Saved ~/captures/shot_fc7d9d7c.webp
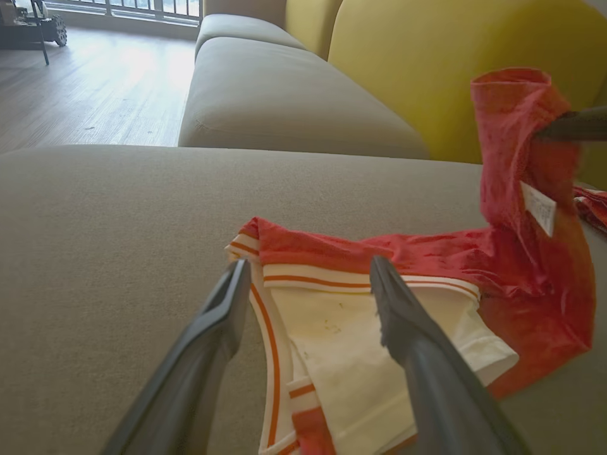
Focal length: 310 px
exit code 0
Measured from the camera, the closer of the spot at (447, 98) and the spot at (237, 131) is the spot at (237, 131).
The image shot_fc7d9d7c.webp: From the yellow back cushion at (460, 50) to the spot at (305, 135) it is 0.424 m.
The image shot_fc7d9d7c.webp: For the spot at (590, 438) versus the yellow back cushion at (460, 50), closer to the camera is the spot at (590, 438).
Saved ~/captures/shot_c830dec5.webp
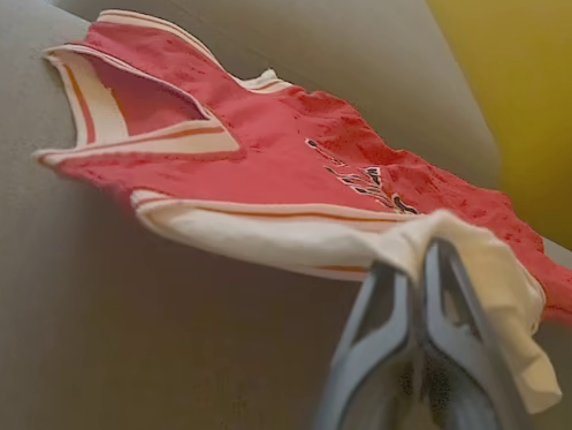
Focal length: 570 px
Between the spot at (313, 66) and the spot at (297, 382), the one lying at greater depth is the spot at (313, 66).
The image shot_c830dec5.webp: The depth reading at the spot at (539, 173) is 0.769 m.
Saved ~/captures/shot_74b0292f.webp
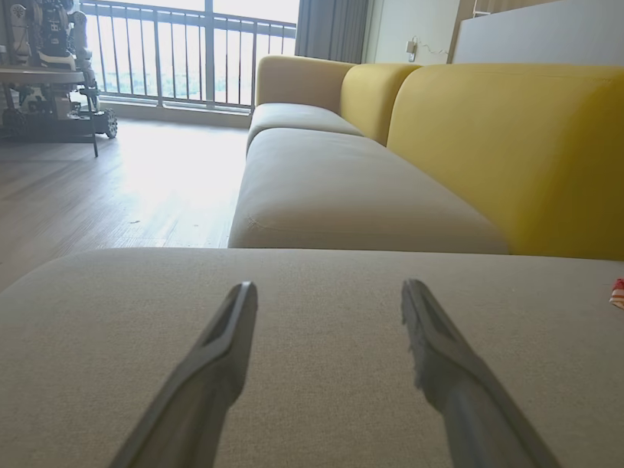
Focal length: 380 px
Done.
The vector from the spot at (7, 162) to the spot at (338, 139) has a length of 1.795 m.
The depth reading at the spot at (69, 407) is 0.262 m.
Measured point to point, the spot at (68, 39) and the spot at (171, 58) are 1.177 m apart.
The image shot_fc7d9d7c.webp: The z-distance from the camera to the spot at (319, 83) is 0.904 m.
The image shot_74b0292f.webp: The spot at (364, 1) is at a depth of 3.225 m.
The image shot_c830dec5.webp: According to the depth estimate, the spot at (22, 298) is 0.237 m from the camera.
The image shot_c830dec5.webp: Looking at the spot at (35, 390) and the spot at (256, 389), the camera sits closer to the spot at (35, 390).
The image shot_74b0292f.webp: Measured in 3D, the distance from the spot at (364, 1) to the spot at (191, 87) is 1.728 m.
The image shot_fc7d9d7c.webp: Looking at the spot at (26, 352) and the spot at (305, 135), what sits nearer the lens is the spot at (26, 352).
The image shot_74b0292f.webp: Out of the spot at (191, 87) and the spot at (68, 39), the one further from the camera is the spot at (191, 87).
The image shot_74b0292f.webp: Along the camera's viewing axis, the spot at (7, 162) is 1.979 m out.
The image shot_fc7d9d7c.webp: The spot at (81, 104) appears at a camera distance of 1.391 m.
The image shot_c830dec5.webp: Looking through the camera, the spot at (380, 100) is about 0.657 m away.
